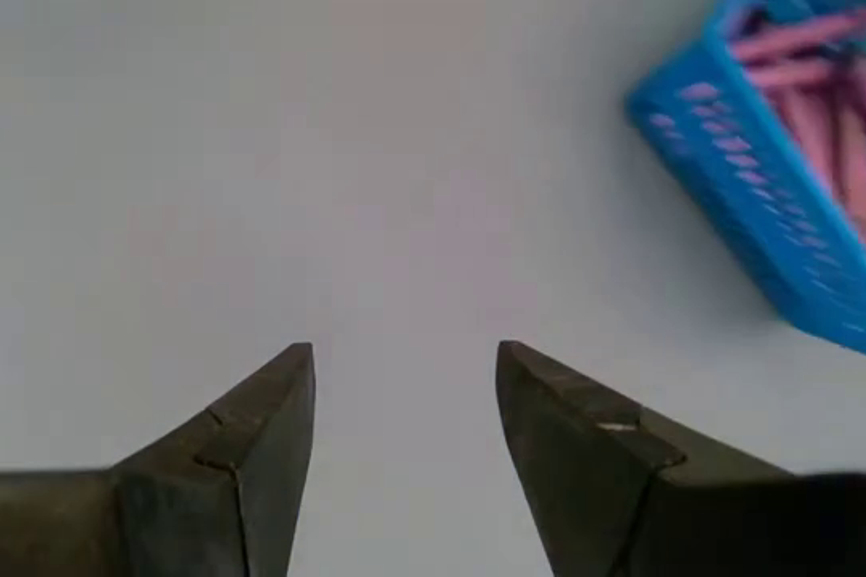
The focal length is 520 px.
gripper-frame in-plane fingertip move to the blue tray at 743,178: Right by 11.7 centimetres, then up by 2.9 centimetres.
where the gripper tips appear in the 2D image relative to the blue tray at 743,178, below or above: Below.
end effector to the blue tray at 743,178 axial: 7.7 centimetres.
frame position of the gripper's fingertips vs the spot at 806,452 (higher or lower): Higher.
